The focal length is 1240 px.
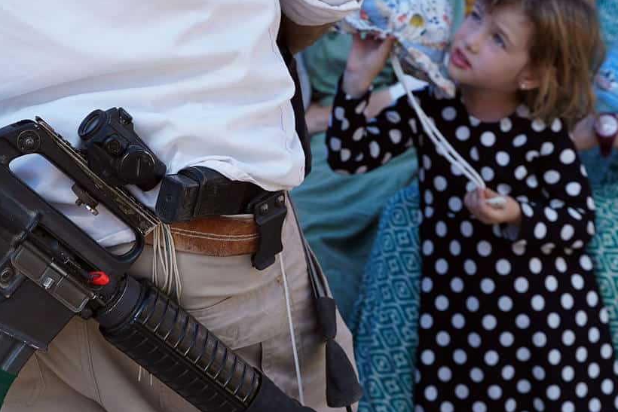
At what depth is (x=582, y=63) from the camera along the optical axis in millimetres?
2232

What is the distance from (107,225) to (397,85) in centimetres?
106

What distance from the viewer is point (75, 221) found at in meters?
1.53

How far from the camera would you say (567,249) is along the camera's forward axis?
2.32 meters

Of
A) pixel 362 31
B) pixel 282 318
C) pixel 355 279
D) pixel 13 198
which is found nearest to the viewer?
pixel 13 198

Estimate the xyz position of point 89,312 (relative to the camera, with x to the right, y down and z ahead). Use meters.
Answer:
(-0.27, 0.13, 1.51)

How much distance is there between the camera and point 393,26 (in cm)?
217

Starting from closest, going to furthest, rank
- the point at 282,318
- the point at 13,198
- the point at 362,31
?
the point at 13,198 < the point at 282,318 < the point at 362,31

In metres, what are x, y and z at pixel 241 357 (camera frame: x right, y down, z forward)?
(-0.09, 0.20, 1.65)

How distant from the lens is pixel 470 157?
228 centimetres

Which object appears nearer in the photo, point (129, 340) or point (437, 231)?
point (129, 340)

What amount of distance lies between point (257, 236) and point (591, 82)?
0.94 metres

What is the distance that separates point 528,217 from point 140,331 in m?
0.94

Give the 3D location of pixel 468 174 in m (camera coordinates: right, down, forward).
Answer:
(0.28, -0.06, 2.24)

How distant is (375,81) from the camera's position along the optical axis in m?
2.83

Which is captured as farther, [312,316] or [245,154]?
[312,316]

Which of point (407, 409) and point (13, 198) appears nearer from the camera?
point (13, 198)

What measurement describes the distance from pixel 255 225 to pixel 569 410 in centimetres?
98

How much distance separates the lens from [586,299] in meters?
2.37

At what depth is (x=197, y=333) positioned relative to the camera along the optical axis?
1567 mm

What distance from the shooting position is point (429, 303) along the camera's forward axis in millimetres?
2398

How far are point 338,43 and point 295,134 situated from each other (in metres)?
1.29

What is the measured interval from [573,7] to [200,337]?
102 centimetres
